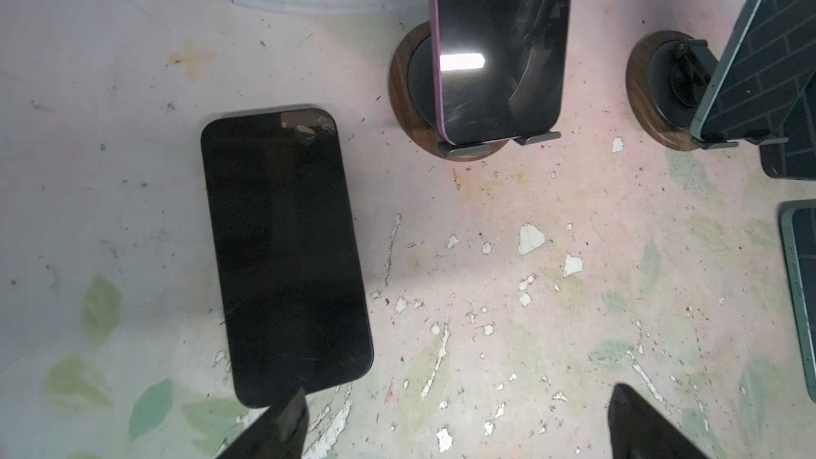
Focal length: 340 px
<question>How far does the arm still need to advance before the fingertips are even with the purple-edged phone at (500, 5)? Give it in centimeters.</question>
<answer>The purple-edged phone at (500, 5) lies ahead of the gripper tips, along the gripper axis, by 11.6 centimeters.</answer>
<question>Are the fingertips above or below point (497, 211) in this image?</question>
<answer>The fingertips appear below point (497, 211) in the image.</answer>
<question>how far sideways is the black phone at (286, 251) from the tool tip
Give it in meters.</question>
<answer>Lining my fingers up with the black phone at (286, 251) takes a sideways move of 0.094 meters left.</answer>
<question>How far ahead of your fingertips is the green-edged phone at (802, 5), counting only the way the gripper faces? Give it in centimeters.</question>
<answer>The green-edged phone at (802, 5) lies ahead of the gripper tips, along the gripper axis, by 14.4 centimeters.</answer>
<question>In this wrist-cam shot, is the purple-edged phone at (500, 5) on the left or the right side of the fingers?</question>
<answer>In the photo, the purple-edged phone at (500, 5) is found to the right of the gripper.</answer>
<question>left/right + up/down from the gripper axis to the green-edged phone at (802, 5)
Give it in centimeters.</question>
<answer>To center the green-edged phone at (802, 5) on the tool axis, the gripper moves 18.8 centimeters right and 9.5 centimeters up.</answer>
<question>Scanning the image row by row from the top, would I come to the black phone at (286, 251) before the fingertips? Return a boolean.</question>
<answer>True.</answer>
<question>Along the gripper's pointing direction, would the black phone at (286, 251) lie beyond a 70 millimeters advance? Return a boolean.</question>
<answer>true</answer>
